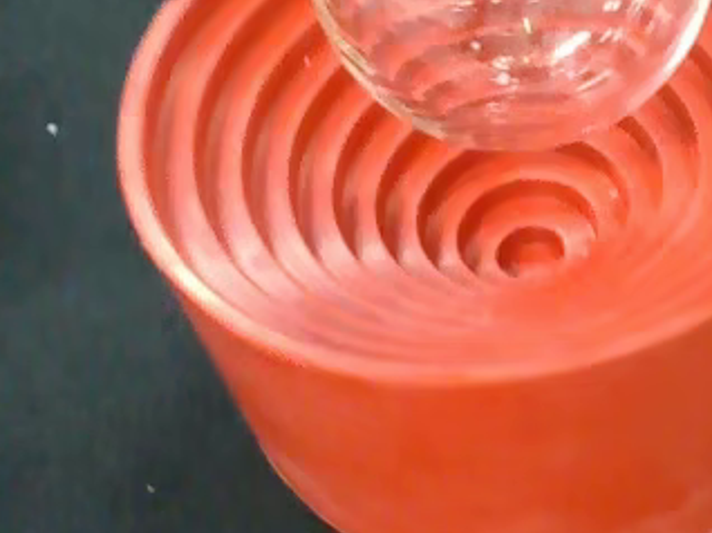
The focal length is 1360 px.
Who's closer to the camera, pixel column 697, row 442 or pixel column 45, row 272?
pixel column 697, row 442
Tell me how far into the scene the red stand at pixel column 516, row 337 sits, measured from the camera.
15.3 cm
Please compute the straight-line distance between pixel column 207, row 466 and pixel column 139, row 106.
5.7 cm
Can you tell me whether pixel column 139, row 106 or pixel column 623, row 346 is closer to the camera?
pixel column 623, row 346
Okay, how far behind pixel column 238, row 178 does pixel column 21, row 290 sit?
5.1 cm
